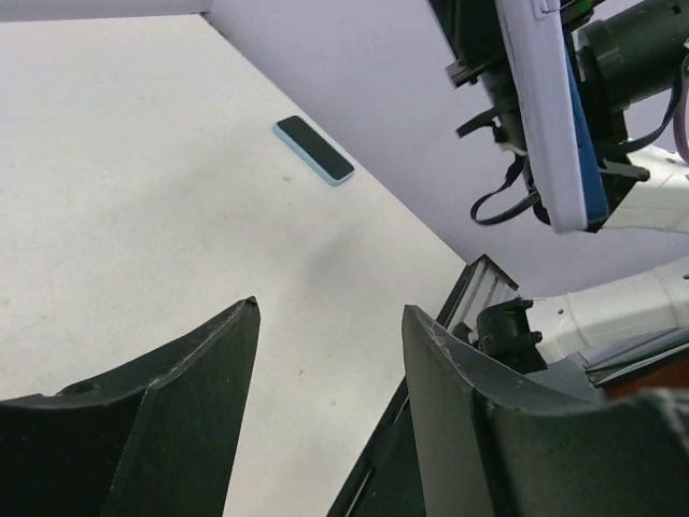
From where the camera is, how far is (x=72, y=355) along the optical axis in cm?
37.0

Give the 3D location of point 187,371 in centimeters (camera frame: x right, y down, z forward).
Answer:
(-3.2, 2.2, 8.7)

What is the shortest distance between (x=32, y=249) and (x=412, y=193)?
24.26 inches

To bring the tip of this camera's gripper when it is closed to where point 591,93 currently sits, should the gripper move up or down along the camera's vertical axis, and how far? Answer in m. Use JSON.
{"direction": "up", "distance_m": 0.128}

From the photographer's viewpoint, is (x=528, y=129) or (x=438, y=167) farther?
(x=438, y=167)

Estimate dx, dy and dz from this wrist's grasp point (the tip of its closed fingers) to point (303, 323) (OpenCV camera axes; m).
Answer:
(-0.043, 0.056, 0.367)

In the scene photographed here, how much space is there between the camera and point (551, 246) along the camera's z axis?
0.76 meters

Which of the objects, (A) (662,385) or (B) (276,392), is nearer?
(B) (276,392)

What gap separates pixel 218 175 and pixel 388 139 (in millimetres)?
350

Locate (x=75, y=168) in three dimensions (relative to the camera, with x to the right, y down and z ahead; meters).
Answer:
(-0.303, -0.108, 0.476)

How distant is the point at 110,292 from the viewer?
0.42m

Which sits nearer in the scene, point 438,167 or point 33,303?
point 33,303

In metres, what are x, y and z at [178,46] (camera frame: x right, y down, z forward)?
(-0.279, -0.367, 0.712)

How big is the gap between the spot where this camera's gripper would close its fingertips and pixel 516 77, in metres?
0.11

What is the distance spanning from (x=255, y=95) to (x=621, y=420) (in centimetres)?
79.3

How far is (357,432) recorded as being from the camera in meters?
0.47

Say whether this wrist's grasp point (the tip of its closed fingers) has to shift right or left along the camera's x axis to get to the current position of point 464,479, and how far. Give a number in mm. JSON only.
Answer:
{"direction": "right", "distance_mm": 26}

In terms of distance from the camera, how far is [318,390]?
18.73 inches

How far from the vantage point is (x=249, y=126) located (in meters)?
0.69

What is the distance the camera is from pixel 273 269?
0.54 meters

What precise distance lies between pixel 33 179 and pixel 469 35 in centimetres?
45.7

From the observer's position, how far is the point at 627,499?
0.120ft

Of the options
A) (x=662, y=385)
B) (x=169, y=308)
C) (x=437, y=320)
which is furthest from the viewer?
(x=662, y=385)

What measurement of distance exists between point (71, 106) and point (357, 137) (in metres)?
0.47

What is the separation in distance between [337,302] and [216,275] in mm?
162

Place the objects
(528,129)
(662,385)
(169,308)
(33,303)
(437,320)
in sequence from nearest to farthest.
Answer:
(528,129)
(33,303)
(169,308)
(437,320)
(662,385)

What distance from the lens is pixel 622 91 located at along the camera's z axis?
26.0 cm
